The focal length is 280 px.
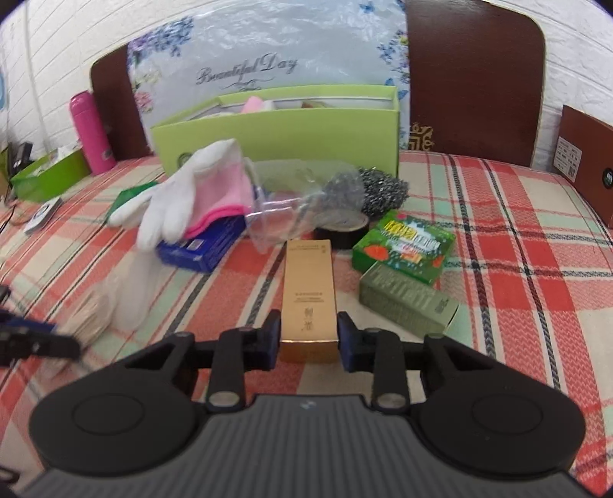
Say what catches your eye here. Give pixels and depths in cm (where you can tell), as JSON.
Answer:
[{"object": "olive-green box", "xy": [408, 302], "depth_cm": 15.2}, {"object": "gold carton", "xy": [309, 287], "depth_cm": 14.5}, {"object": "clear plastic cup", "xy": [290, 214]}, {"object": "bright green printed box", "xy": [404, 245], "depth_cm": 19.5}, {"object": "steel scourer", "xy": [383, 189], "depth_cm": 22.2}]

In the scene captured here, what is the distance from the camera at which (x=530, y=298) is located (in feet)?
0.534

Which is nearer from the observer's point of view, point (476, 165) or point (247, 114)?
point (247, 114)

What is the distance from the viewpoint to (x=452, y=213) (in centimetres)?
24.8

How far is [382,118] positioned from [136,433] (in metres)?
0.248

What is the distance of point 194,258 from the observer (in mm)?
206

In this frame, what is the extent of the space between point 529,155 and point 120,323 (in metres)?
0.541

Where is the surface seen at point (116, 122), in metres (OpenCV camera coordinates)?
(-0.418, -0.276, 0.477)

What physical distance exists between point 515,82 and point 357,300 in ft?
1.239

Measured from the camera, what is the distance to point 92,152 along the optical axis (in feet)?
1.528

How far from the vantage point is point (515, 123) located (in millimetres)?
301

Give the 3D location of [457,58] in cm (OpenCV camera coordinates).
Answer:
(20.1, -25.3, 27.9)

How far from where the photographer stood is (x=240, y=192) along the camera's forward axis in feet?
0.745

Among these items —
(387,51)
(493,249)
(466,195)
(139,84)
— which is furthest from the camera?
(139,84)

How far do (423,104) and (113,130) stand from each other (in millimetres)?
623

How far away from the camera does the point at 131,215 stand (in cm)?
22.0

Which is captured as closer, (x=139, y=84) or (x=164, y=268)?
(x=164, y=268)

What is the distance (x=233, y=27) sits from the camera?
322 millimetres
